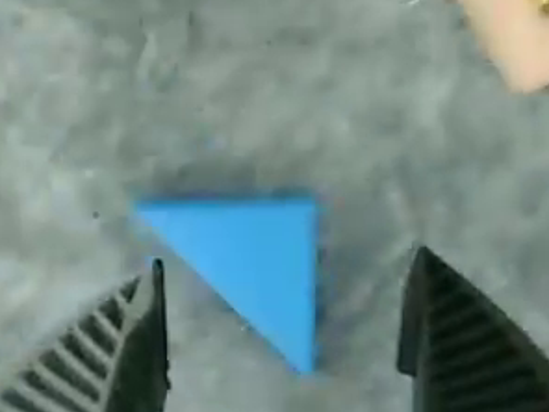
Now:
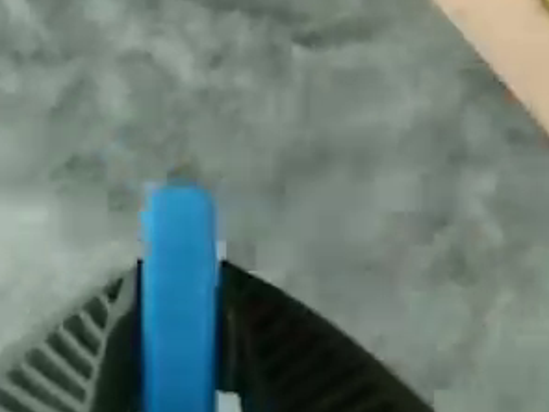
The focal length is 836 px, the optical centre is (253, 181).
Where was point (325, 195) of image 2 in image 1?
[300, 67]
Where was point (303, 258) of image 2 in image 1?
[271, 124]
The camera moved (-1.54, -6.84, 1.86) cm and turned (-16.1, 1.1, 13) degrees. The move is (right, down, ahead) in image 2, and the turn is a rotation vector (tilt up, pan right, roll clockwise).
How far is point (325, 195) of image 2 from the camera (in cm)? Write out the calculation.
Match in image 1: (300, 67)
Lens distortion: small
Corrected for the turn = (300, 67) rotated by (16.1, -1.1, -13) degrees = (230, -193)
Parallax in y = -193 - 195 = -388 px
Pixels from centre = -193 - 181 = -374 px
Depth = (focal length × move down - pixels from centre × move ahead) / parallax = (836 × (-6.84) - (-374) × 1.86) / (-388) = (-5718.24 - (-695.64)) / (-388) = -5022.6 / (-388) = 12.9 cm
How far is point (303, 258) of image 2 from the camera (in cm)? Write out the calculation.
Match in image 1: (271, 124)
Lens distortion: small
Corrected for the turn = (271, 124) rotated by (16.1, -1.1, -13) degrees = (214, -122)
Parallax in y = -122 - 258 = -380 px
Pixels from centre = -122 - 181 = -303 px
Depth = (focal length × move down - pixels from centre × move ahead) / parallax = (836 × (-6.84) - (-303) × 1.86) / (-380) = (-5718.24 - (-563.58)) / (-380) = -5154.66 / (-380) = 13.6 cm
